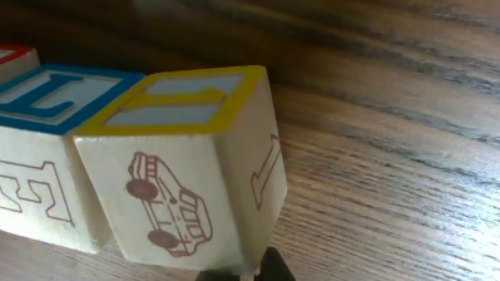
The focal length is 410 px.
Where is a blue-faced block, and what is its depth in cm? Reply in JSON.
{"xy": [15, 124], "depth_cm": 7.9}
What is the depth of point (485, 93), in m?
0.077
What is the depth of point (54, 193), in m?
0.082
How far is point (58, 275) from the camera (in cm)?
15.6
